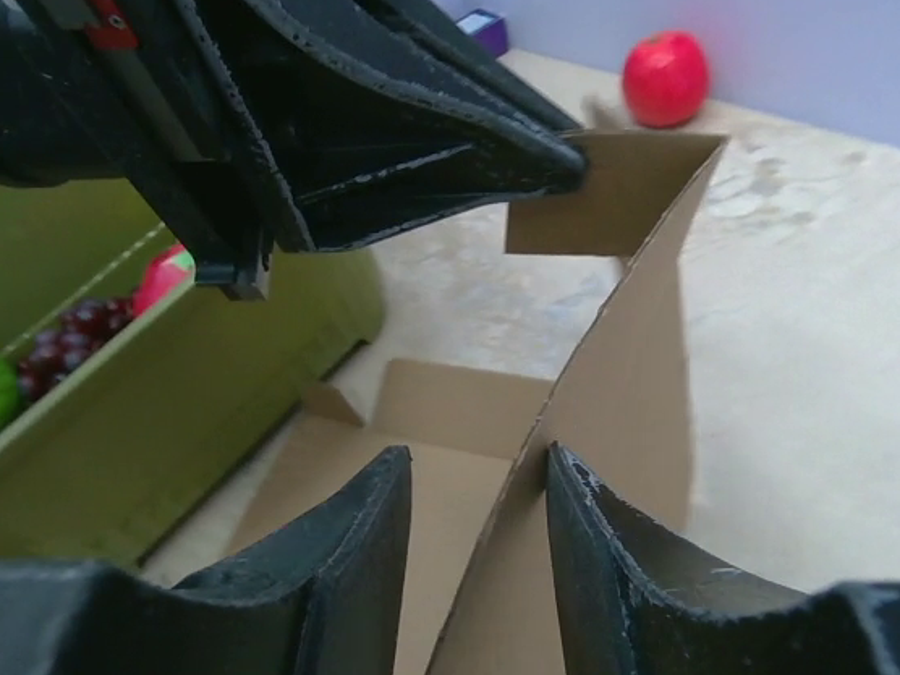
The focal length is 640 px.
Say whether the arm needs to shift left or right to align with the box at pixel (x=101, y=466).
Left.
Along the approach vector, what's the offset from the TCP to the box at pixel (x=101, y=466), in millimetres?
Approximately 121 millimetres.
